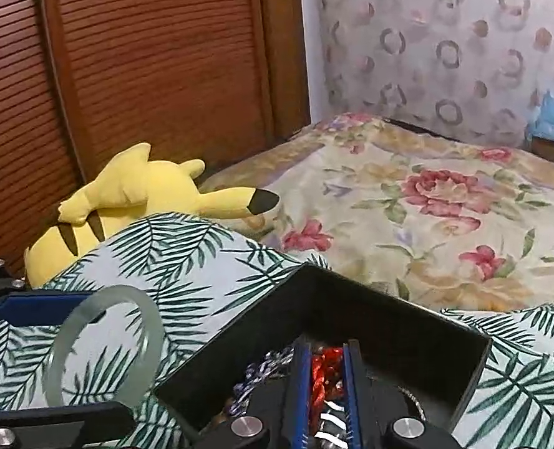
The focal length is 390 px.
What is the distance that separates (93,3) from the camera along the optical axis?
0.77 m

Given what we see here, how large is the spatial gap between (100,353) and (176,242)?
153 mm

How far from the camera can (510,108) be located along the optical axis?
5.227ft

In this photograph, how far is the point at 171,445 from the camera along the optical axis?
205 mm

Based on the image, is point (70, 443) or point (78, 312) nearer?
point (70, 443)

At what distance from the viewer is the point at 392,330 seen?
0.683 ft

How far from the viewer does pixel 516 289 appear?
61.1 centimetres

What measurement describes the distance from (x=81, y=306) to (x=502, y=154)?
128.0 centimetres

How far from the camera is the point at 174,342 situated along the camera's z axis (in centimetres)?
28.1

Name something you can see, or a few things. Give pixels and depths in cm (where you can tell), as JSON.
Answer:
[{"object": "red braided cord bracelet", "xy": [325, 368]}, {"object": "box", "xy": [390, 324], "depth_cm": 20.8}]

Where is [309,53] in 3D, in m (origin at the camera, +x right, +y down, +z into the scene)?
(0.173, -1.066, 2.224)

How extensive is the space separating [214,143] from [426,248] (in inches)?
29.72

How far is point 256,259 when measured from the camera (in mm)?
351

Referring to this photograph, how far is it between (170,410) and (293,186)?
0.88 m

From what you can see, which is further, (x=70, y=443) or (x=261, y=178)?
(x=261, y=178)

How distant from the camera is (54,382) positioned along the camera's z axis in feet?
0.51

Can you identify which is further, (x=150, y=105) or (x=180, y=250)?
(x=150, y=105)

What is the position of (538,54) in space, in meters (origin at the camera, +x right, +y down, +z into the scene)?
(1.189, -0.848, 1.380)
